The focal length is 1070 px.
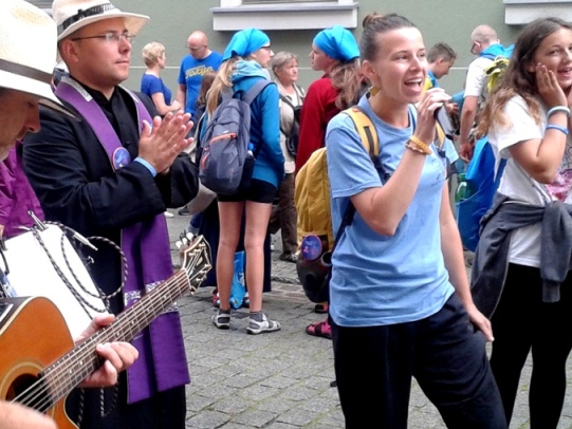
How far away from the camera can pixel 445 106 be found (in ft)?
10.9

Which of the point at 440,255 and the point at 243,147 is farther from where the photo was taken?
the point at 243,147

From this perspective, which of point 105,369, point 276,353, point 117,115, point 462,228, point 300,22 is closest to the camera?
point 105,369

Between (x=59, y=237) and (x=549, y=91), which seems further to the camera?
(x=549, y=91)

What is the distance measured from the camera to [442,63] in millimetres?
10331

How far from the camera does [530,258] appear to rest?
416cm

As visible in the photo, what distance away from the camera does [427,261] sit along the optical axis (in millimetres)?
3538

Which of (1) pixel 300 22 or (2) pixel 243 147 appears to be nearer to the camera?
(2) pixel 243 147

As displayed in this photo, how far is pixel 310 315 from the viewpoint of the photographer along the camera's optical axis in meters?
7.70

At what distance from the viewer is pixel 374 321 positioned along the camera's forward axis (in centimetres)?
345

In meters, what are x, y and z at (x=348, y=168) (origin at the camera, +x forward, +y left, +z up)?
(3.47, -0.20, 0.15)

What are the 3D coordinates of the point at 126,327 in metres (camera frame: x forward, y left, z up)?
(2.93, 0.44, -0.31)

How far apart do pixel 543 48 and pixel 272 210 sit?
4.37 meters

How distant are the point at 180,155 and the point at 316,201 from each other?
49.3 inches

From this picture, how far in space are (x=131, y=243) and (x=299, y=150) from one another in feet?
13.9

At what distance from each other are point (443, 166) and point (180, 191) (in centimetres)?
89

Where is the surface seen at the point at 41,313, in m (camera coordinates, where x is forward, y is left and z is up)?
(2.47, 0.57, -0.23)

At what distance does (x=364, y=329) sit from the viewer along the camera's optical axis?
347 centimetres

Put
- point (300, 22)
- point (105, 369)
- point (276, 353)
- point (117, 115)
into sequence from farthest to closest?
point (300, 22)
point (276, 353)
point (117, 115)
point (105, 369)

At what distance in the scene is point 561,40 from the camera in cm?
411

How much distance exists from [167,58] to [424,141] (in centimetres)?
973

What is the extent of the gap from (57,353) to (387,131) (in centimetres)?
148

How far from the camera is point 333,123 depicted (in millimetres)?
3535
